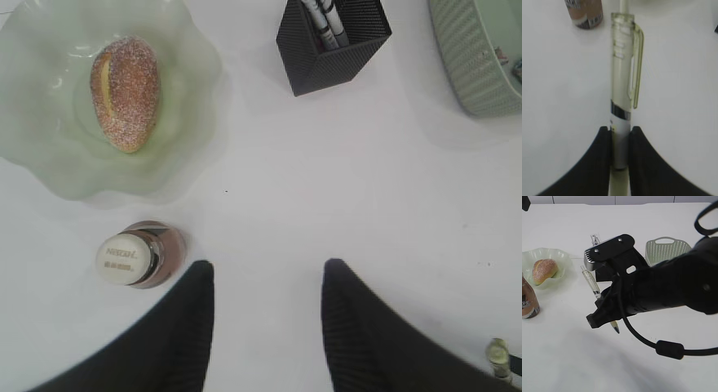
The basket @ 477,58 lies at roughly 41.0 cm from the camera.
Pixel 400,194 lies at roughly 45.5 cm from the camera.
Pixel 338,46 lies at roughly 41.2 cm from the camera.
